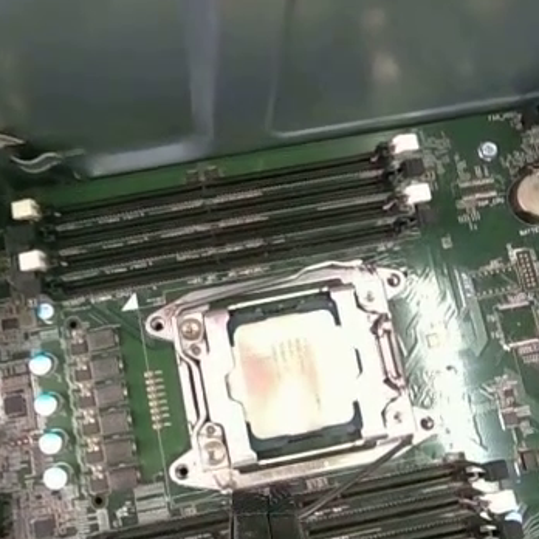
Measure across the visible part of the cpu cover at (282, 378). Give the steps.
Actual size ≈ 8.4 cm
Opposite edges: (184, 399), (400, 353)
Apparent size = sqrt((400 - 184)^2 + (399 - 353)^2) = 221 px
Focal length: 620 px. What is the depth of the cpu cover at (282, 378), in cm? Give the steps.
Depth = focal length * actual size / apparent size = 620 * 8.4 / 221 = 23.6 cm
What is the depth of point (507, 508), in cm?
21.1
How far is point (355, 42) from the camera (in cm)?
18.8
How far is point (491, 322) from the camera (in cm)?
24.1
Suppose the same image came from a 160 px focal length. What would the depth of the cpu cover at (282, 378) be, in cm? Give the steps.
Depth = focal length * actual size / apparent size = 160 * 8.4 / 221 = 6.1 cm
